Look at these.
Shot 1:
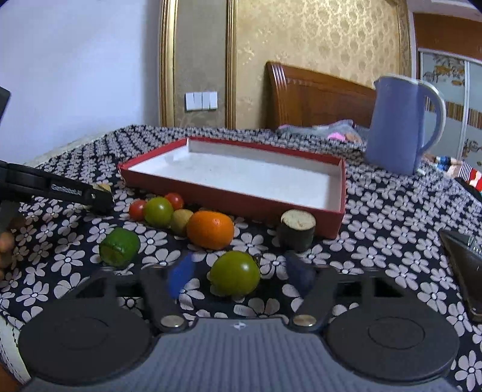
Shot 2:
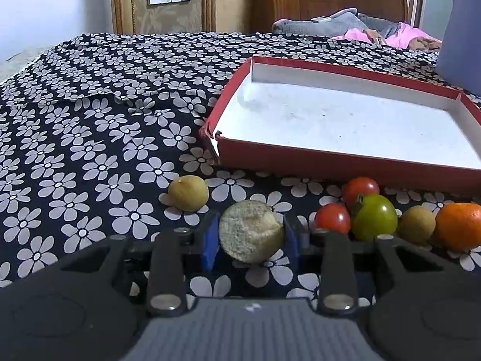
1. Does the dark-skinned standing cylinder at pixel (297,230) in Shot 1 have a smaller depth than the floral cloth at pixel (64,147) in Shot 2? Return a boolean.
true
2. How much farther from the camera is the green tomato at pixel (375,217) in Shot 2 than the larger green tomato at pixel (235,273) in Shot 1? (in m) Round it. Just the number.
0.03
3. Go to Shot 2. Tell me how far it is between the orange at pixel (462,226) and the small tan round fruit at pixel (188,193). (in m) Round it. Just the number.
0.19
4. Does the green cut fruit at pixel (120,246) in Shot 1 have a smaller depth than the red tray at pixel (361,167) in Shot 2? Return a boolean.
true
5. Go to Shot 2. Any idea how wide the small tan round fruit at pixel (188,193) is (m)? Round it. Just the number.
0.03
